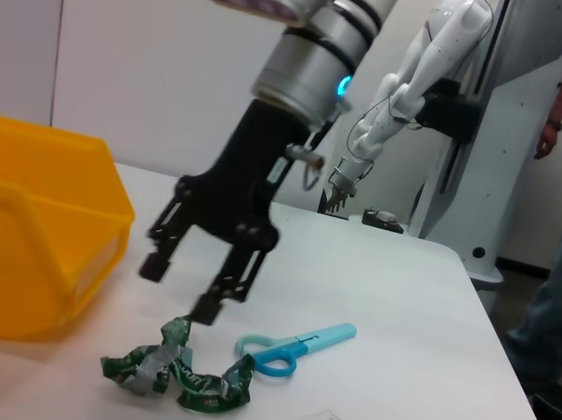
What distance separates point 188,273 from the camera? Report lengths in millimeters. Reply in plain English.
Looking through the camera, point 188,273 is about 546 mm away.
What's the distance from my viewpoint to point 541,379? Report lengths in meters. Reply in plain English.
The distance between the lens and point 541,379 is 1.51 m.
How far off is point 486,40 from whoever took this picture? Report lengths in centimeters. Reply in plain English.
The camera sees point 486,40 at a depth of 188 cm.
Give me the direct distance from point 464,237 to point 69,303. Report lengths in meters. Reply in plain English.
The vector from point 464,237 to point 69,303 has a length of 1.84 m.
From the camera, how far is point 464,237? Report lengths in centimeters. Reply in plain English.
From where the picture was taken, point 464,237 is about 204 cm away.
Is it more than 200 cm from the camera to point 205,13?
No
